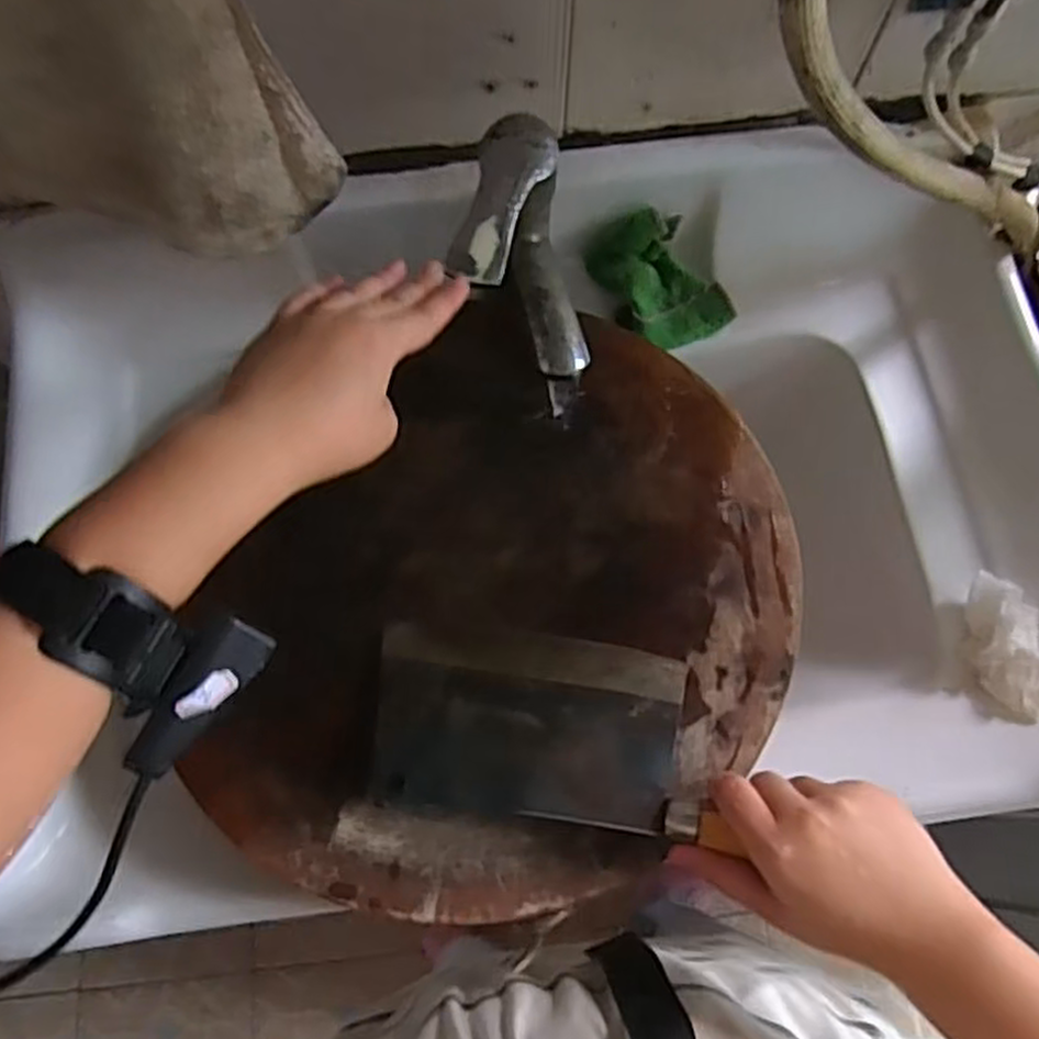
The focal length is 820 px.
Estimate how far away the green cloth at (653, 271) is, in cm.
59.6
